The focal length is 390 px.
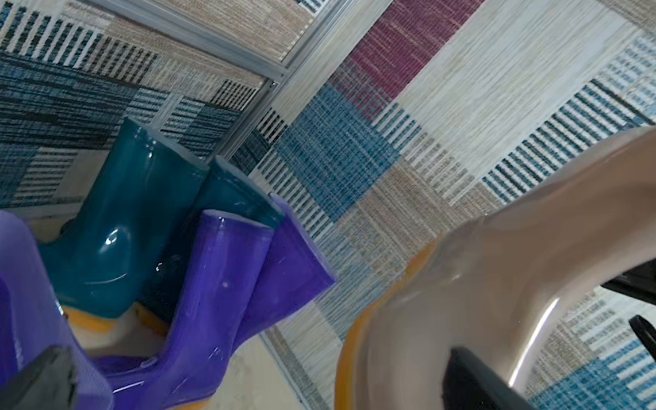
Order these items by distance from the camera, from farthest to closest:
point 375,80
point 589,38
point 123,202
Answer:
point 375,80 > point 589,38 > point 123,202

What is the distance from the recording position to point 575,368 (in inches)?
27.84

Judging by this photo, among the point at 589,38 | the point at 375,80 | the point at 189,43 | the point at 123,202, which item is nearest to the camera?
the point at 123,202

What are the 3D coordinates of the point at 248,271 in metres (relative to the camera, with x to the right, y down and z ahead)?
(-0.123, 0.089, 0.578)

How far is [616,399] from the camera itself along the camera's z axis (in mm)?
693

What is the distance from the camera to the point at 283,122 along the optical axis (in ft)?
2.816

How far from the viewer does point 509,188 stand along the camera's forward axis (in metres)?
0.712

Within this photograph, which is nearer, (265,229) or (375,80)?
(265,229)

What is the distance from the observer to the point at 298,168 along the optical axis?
2.805 feet

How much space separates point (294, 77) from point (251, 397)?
595mm

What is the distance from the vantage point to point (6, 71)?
0.401m

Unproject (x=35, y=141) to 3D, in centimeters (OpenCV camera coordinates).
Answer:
(-43.6, -8.7, 50.6)

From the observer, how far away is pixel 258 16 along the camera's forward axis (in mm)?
651

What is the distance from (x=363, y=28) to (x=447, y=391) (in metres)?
0.766

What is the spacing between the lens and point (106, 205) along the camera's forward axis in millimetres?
473

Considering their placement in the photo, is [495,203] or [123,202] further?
[495,203]

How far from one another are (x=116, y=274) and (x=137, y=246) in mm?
44

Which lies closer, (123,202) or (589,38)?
(123,202)

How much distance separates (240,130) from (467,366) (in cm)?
84.1

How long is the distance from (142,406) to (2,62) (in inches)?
17.13

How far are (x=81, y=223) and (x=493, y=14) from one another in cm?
72.9

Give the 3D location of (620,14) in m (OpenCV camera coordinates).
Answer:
(0.432, -0.274, 0.632)

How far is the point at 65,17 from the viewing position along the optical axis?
0.405m
